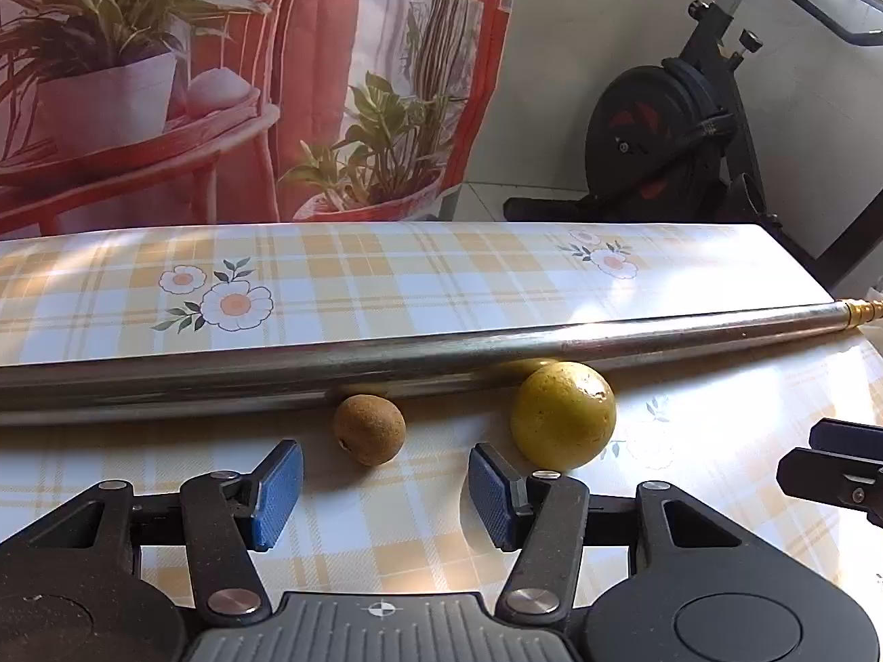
(1) Would shifting the small brown fruit near (369, 428) a little to the left in the picture bring it closer to the yellow fruit near (564, 415) there? Return JSON.
Solution: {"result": "no"}
(2) To decrease the gap between the yellow fruit near (564, 415) and the small brown fruit near (369, 428) by moving only the yellow fruit near (564, 415), do I sweep it left or right in the image? Return JSON.
Solution: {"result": "left"}
